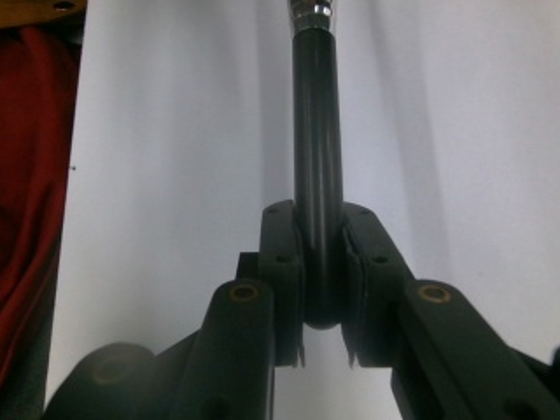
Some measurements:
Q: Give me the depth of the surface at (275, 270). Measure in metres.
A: about 0.073 m
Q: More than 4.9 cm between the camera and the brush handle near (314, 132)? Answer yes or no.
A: yes
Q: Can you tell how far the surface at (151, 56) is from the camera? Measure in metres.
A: about 0.183 m
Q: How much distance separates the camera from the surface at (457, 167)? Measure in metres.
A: about 0.158 m
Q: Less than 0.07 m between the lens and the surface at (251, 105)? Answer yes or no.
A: no
